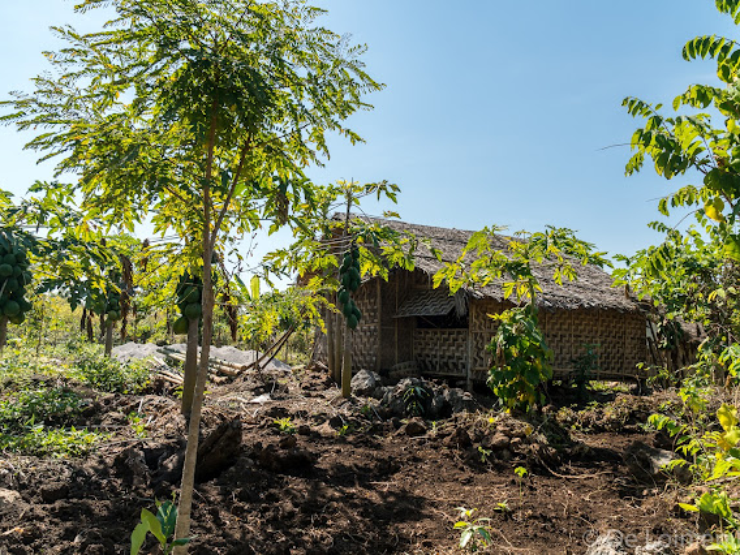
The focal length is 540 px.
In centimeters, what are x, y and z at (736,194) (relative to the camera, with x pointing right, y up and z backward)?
(163, 37, -234)

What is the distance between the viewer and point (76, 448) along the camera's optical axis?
188 inches

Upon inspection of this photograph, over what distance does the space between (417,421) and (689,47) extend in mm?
5101

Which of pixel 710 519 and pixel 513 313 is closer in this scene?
pixel 710 519

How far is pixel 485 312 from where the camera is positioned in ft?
34.5

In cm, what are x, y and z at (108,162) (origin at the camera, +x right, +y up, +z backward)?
(-124, 55, -258)

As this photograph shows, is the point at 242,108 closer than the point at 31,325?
Yes

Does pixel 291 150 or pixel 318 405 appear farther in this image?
pixel 318 405

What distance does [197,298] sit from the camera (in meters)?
5.81

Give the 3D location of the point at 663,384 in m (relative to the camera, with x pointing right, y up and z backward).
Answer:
(6.06, -2.22, -10.92)

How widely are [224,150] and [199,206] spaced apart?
1.34 ft

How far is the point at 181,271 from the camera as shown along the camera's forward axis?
3.43 metres

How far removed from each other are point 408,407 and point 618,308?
19.2ft

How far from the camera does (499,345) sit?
6.63m

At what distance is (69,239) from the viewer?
16.1 feet

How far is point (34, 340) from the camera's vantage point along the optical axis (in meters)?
14.1

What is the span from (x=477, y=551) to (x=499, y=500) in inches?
44.3

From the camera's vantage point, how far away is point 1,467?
424 cm

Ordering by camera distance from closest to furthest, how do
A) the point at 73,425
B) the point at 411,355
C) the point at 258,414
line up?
the point at 73,425, the point at 258,414, the point at 411,355

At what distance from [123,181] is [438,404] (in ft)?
19.4

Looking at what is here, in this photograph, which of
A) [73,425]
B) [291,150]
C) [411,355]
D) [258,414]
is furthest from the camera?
[411,355]

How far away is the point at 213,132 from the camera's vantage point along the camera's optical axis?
2818 mm

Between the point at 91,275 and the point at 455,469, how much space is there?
4064mm
